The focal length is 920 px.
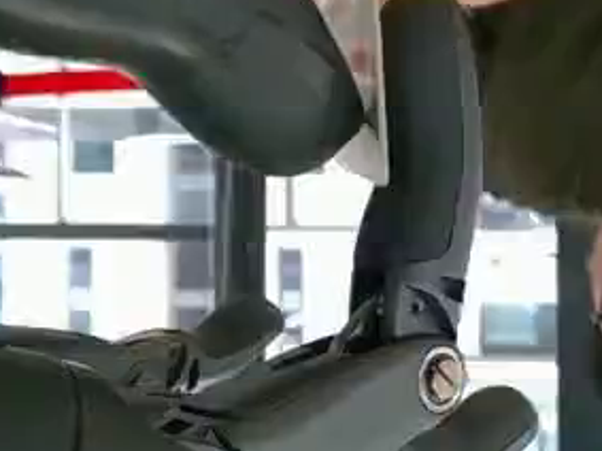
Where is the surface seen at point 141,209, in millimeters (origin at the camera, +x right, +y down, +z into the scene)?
(-577, -63, 3428)

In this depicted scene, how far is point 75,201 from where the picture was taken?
3488 mm

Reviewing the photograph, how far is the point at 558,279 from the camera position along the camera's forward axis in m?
3.227

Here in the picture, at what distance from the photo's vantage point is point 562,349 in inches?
126.40

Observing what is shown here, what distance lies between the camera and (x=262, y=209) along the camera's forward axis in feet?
10.940

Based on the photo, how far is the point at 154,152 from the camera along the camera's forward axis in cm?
341.2

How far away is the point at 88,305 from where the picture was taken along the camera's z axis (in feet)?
11.427

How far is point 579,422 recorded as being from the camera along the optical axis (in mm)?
3175

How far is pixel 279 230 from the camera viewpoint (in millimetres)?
3394

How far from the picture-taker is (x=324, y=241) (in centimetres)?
337.4
